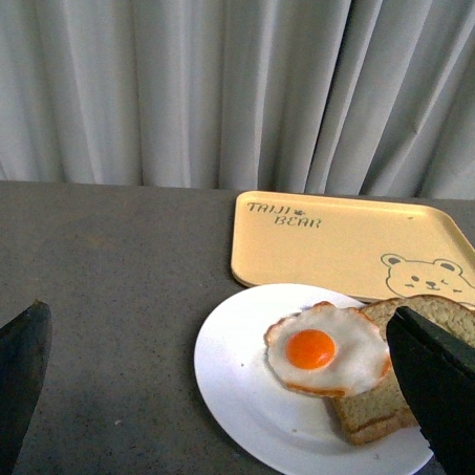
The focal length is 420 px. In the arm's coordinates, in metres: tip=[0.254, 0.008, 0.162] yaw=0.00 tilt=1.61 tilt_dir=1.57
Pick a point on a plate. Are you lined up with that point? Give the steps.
Plate: pixel (253, 390)
Going straight down, the gripper lands: below the picture
Offset right in the picture ~ 0.062 m
Offset up in the picture ~ 0.175 m
Picture right, in the arm's axes = (cos(yaw), sin(yaw)) = (cos(0.00), sin(0.00)) = (1.000, 0.000)
Picture up, in the arm's axes = (-sin(yaw), cos(yaw)) = (0.000, 1.000)
Move = offset right * picture right + offset up * picture up = 0.062 * (1.000, 0.000) + 0.175 * (0.000, 1.000) = (0.062, 0.175) m
Goal = tip + move = (0.254, 0.008) + (0.062, 0.175) = (0.316, 0.183) m
Distance to move = sqrt(0.062**2 + 0.175**2) = 0.186 m
Lined up (within 0.02 m)? 0.186 >= 0.02, so no
